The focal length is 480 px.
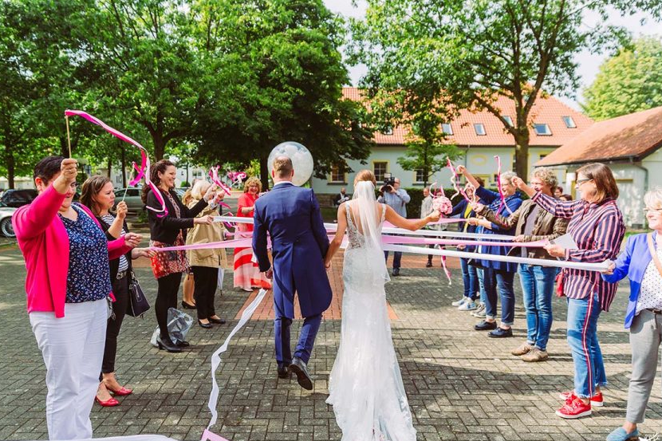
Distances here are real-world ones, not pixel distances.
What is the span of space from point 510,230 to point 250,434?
4092 millimetres

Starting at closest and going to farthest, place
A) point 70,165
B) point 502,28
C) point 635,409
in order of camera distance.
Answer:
point 70,165
point 635,409
point 502,28

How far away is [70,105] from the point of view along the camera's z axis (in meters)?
14.8

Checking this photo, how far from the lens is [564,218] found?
4.45 m

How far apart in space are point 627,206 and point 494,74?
1075 cm

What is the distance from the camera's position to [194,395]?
14.2ft

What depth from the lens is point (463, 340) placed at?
6121 mm

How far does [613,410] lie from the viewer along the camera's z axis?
413 cm

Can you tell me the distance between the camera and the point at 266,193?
15.4 feet

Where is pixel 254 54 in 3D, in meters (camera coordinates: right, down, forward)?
(-3.30, -7.17, 20.90)

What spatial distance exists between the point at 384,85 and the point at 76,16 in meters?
11.9

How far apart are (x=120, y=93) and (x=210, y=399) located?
50.9ft

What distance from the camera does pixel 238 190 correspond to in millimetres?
77467

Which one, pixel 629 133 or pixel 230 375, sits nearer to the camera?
pixel 230 375

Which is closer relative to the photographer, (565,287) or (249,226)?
(565,287)

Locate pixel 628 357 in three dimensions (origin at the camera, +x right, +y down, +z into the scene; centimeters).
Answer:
(344, 159, 557)

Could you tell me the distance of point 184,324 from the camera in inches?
222

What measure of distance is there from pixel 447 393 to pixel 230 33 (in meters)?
19.9

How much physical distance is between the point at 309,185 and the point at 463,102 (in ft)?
63.4

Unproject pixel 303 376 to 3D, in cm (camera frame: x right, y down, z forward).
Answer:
(-25, 141, 432)

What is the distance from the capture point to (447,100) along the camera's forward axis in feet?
71.8

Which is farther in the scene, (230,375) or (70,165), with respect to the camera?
(230,375)

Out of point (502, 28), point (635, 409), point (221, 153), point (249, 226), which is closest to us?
point (635, 409)
